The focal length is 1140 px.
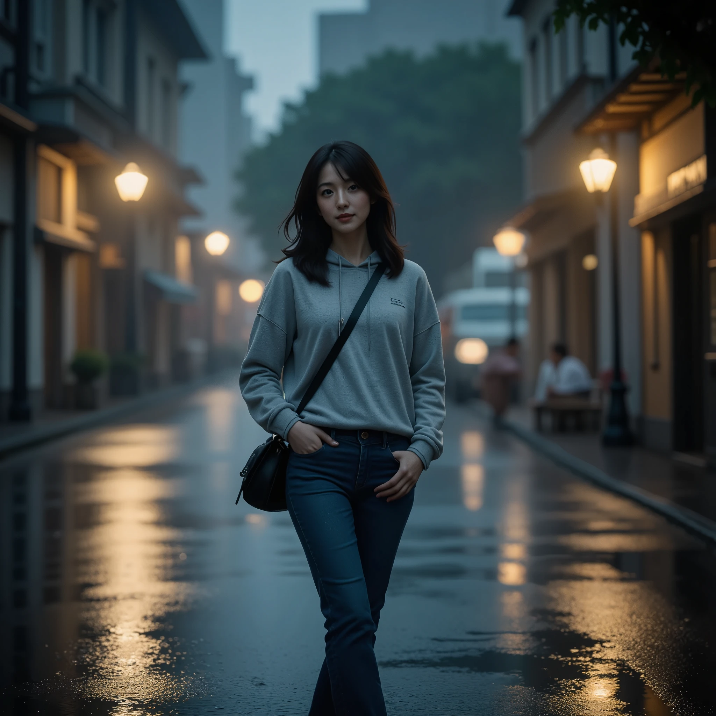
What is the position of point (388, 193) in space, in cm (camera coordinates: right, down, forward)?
(10, -52, 359)

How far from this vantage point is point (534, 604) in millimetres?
5965

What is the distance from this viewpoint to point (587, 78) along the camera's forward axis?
18906 mm

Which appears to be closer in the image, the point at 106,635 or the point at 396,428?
the point at 396,428

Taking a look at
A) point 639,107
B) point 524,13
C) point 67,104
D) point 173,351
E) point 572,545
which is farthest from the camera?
point 173,351

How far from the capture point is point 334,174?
3.50 meters

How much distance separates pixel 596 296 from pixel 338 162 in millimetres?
18135

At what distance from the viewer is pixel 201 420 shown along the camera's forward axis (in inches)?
832

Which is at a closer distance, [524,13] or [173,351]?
[524,13]

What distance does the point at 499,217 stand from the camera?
47.9 meters

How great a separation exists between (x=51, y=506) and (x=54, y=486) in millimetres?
1515

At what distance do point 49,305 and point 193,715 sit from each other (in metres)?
20.4

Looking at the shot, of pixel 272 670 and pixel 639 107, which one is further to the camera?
pixel 639 107

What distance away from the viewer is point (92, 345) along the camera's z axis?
28.1 m

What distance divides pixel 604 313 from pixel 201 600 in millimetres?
13266

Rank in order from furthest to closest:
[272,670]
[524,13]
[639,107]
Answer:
1. [524,13]
2. [639,107]
3. [272,670]

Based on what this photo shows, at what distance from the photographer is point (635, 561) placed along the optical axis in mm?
7164

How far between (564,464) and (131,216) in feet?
59.2

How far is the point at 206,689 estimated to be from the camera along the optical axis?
4426 mm

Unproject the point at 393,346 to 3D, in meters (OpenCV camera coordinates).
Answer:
(0.11, -0.03, 3.43)

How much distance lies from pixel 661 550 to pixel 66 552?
3.95 m

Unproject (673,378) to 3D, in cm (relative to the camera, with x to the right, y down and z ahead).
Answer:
(384, 25, 1392)

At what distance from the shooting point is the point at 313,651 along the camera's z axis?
5.05 meters
